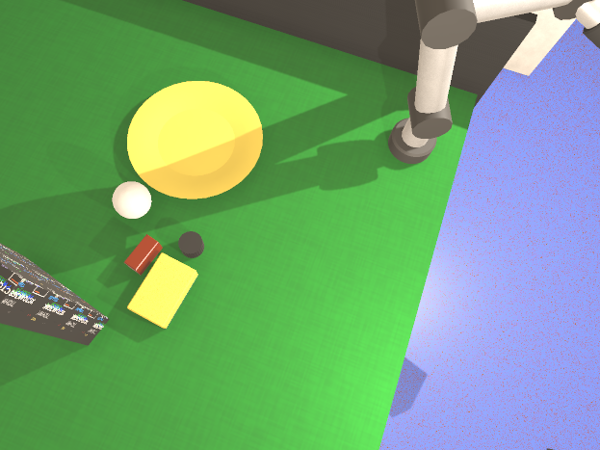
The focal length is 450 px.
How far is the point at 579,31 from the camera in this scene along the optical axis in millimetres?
2273

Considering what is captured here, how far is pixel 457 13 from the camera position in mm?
549

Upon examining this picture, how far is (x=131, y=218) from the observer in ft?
2.555

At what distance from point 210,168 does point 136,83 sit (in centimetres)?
25.3

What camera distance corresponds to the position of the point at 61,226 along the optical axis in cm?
79.5

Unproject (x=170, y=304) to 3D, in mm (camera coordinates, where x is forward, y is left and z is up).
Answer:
(730, 215, -133)

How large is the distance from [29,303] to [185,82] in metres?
0.550

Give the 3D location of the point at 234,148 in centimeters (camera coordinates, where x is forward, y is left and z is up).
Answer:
(87.0, 12.8, 14.8)

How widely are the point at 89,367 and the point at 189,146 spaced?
43.7cm

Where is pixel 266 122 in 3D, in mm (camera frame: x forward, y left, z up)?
(901, 68, 205)

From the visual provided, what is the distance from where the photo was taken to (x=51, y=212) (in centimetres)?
80.3

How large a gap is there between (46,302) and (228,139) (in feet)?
1.518

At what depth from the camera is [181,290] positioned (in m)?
0.740

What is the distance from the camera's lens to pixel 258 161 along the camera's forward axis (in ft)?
2.852

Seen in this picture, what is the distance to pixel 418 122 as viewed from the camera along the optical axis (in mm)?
768

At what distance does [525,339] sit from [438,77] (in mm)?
1387

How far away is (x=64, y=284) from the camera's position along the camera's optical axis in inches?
29.85
